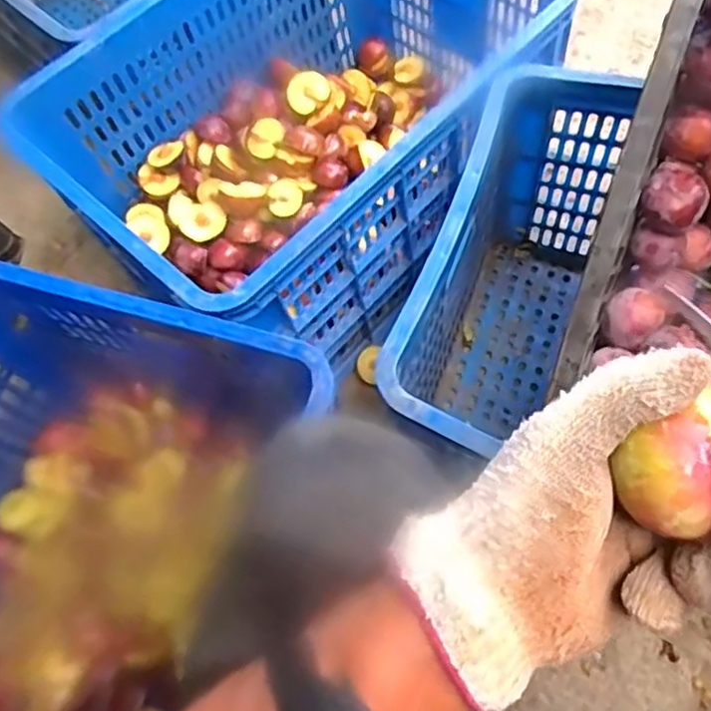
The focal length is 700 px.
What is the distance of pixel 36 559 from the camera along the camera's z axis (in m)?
0.788

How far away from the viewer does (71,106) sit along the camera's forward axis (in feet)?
2.538

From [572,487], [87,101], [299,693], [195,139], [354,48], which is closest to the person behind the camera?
[572,487]

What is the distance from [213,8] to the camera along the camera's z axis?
0.834 meters

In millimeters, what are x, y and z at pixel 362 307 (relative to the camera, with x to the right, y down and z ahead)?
(9, -56, 801)

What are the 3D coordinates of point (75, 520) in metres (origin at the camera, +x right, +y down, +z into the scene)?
(-0.302, 0.176, 0.811)

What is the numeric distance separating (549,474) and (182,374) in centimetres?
76.7

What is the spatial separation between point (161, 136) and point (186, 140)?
0.032 meters

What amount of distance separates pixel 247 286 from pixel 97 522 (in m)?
0.381

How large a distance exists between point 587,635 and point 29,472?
678 mm

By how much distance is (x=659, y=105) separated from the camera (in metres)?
0.388

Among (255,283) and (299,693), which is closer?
(299,693)

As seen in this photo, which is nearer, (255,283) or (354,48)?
(255,283)

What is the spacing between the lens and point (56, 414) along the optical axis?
0.823m

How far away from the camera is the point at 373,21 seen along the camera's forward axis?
1010mm

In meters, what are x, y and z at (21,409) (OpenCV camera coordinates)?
(-0.347, 0.054, 0.775)

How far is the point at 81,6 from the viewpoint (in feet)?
4.270

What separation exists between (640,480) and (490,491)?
0.183 ft

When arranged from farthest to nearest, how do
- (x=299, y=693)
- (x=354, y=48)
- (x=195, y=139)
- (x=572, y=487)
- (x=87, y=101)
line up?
(x=354, y=48), (x=195, y=139), (x=87, y=101), (x=299, y=693), (x=572, y=487)

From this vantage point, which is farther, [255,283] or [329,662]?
[255,283]

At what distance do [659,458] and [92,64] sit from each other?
73.8cm

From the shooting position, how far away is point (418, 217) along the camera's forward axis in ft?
2.553

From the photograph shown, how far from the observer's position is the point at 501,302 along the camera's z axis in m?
0.888
